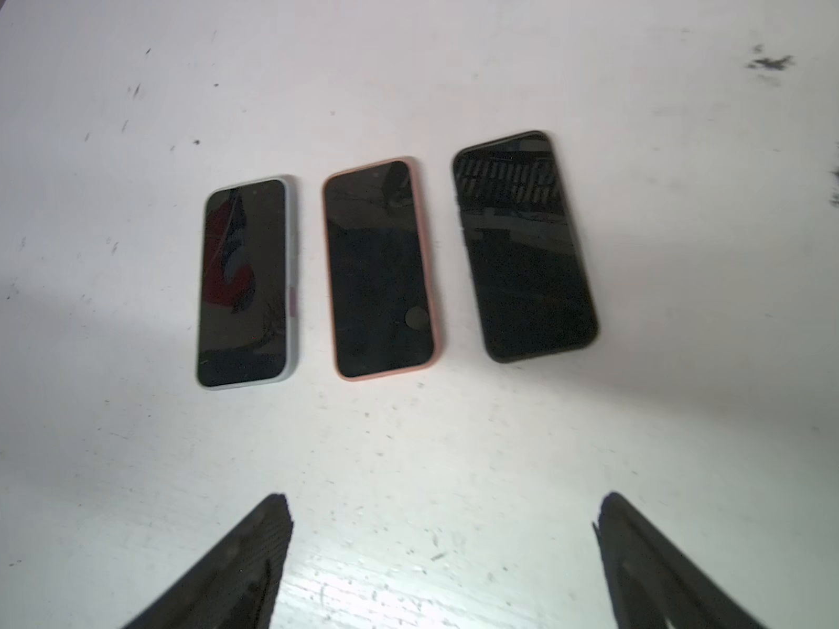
Q: What distance along the pointing axis separates the jaws from the phone case near (412,166)? Report lengths in mm.
A: ~226 millimetres.
Q: In this wrist-cam shot, is the phone case near (412,166) on the left or the right side of the fingers?
A: Left.
Q: In the wrist-mounted camera's frame, is an up or a down shift needed to point at the phone case near (412,166)?
A: Up.
